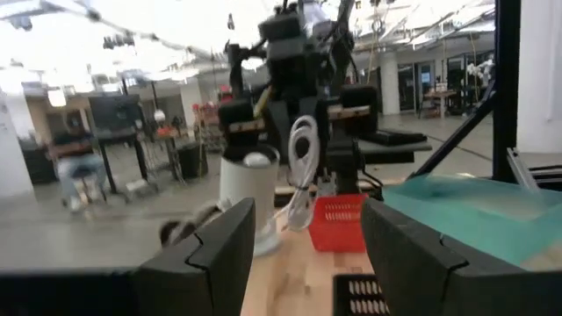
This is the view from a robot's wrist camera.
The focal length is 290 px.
The spot at (x=408, y=20) or the spot at (x=545, y=62), which one's closer? -> the spot at (x=545, y=62)
Along the viewing direction, how far away is the spot at (x=242, y=213)? Give it in centimetres. No need to be exact. -> 9 centimetres
Camera distance of the spot at (x=450, y=245)? Give it in centimetres. No need to be exact. -> 7 centimetres
What's the distance to the spot at (x=114, y=109) from the camera position? Give it in centimetres. No need to be exact. -> 348 centimetres
Which is nearer in depth, the spot at (x=162, y=64) or the spot at (x=509, y=151)? -> the spot at (x=509, y=151)
Estimate the true distance between the spot at (x=509, y=151) and the spot at (x=114, y=109). Give it in centimetres. No need to be exact. -> 389 centimetres
